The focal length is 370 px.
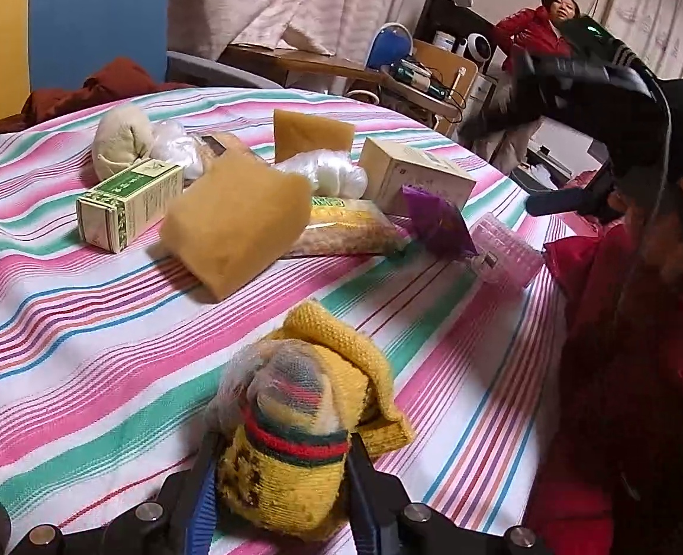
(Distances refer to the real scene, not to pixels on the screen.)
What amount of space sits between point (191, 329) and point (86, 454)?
7.4 cm

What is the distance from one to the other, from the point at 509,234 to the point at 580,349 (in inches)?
4.34

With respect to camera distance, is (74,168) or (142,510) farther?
(74,168)

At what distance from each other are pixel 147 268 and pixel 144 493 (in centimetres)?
12.1

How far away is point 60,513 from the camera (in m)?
0.071

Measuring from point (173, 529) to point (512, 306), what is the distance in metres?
0.267

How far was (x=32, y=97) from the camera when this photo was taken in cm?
45.8

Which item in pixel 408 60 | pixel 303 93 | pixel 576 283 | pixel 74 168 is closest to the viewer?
pixel 74 168

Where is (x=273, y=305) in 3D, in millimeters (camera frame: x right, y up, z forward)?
(-35, -14, 183)

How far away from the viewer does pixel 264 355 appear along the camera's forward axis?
97 mm

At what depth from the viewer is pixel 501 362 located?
0.674 feet

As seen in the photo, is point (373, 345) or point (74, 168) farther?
point (74, 168)

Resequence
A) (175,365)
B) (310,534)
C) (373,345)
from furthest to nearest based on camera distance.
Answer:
(175,365), (373,345), (310,534)

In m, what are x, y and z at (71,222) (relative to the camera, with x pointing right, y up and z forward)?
(-0.166, 0.043, 0.183)

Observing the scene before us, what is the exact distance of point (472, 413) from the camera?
0.167m

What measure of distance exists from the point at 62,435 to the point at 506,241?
30.8 cm

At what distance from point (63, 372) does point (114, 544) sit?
0.307 feet

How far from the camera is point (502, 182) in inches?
23.08

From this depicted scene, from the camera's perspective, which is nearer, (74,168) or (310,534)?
(310,534)

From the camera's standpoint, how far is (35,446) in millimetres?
84

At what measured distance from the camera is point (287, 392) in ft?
0.273

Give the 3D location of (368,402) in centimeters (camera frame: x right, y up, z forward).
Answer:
(0.9, -3.9, 10.9)

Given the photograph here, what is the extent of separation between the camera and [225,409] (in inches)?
3.83
